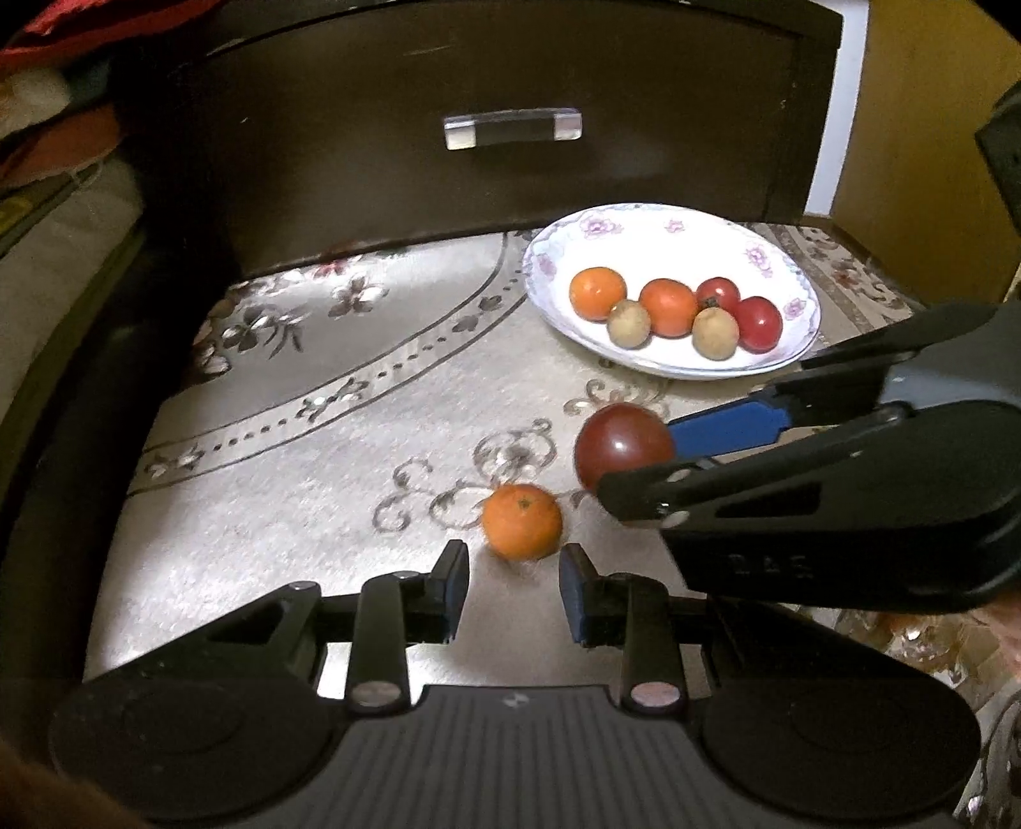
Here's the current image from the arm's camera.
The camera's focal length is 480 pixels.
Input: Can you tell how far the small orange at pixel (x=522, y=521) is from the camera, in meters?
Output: approx. 0.173 m
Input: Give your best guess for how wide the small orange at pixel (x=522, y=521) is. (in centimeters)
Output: approx. 3.1 cm
